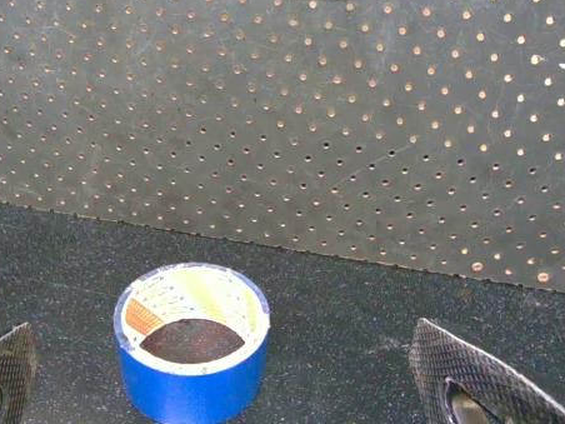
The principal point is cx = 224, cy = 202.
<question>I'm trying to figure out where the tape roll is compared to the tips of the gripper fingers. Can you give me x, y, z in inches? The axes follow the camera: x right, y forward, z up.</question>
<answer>-0.9, 4.7, -2.8</answer>
